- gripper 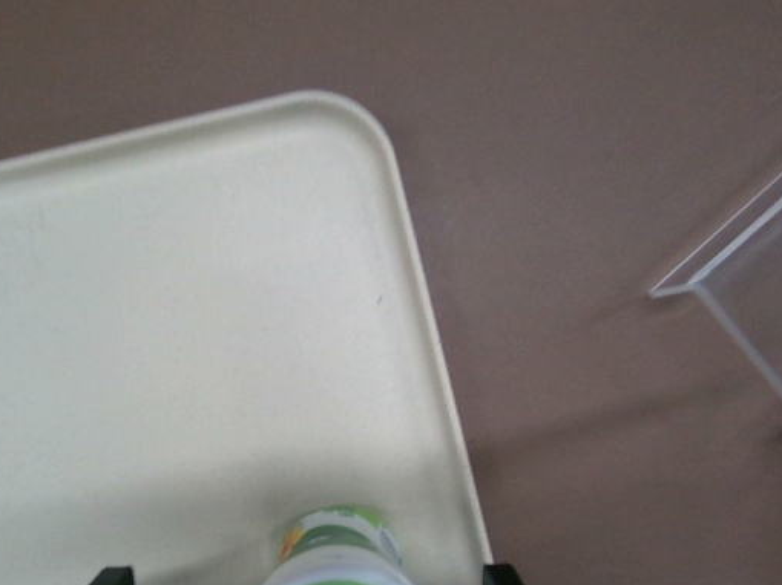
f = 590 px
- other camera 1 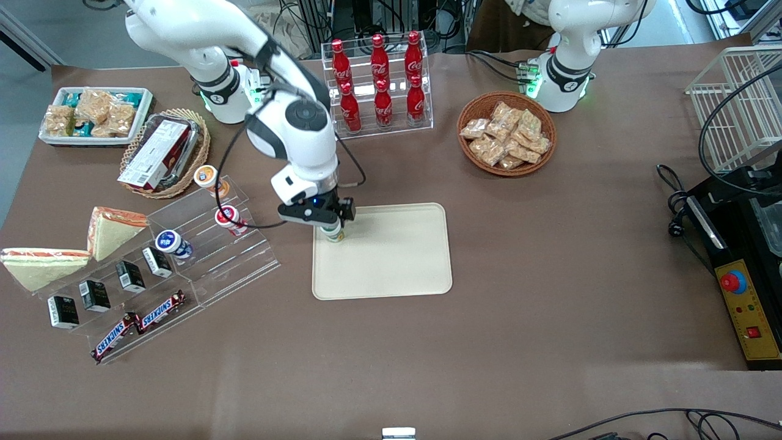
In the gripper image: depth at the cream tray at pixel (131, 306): 24 centimeters
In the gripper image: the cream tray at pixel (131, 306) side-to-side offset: left: 8 centimeters
